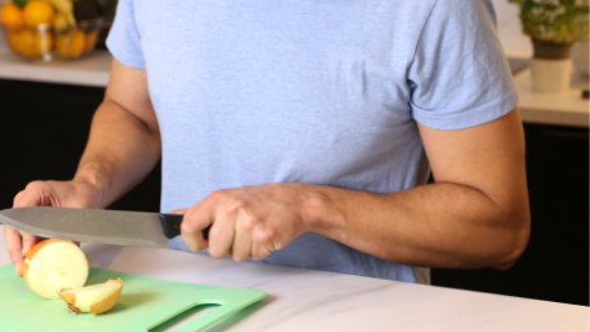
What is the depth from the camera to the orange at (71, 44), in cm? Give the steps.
Edge pixels: (70, 28), (70, 57)
Real size across the line of sight ≈ 7.9 cm
Apparent size = 57 − 28 = 29 px
Focal length ≈ 860 px
Distance = focal length × real size ÷ apparent size = 860 × 7.9 ÷ 29 = 234.3 cm
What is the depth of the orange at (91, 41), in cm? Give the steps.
Edge pixels: (92, 30), (91, 51)
Real size across the line of sight ≈ 5.5 cm
Apparent size = √((92 − 91)² + (51 − 30)²) = 21 px
Distance = focal length × real size ÷ apparent size = 860 × 5.5 ÷ 21 = 225.2 cm
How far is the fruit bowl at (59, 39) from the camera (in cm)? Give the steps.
Edge pixels: (7, 43), (99, 34)
Real size across the line of sight ≈ 24.4 cm
Apparent size = √((99 − 7)² + (43 − 34)²) = 92 px
Distance = focal length × real size ÷ apparent size = 860 × 24.4 ÷ 92 = 228.1 cm
